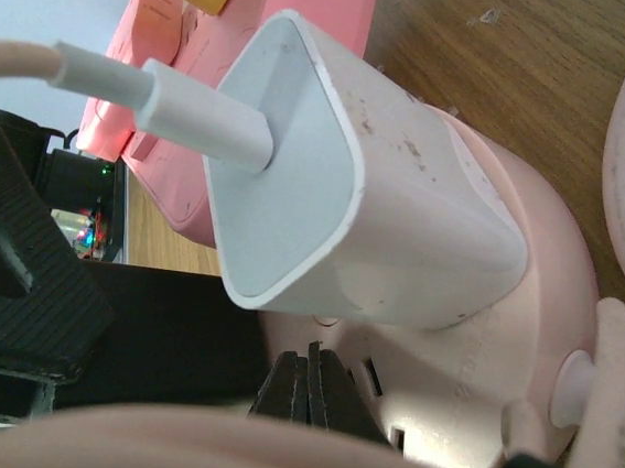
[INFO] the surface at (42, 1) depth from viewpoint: 0.581 m
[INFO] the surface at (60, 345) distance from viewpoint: 0.076 m
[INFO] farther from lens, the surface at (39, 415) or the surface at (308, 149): the surface at (39, 415)
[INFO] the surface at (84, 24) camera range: 0.618 m
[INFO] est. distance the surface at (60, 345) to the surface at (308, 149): 0.057 m
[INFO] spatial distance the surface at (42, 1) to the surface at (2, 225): 0.674 m
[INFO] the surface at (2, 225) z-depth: 0.079 m
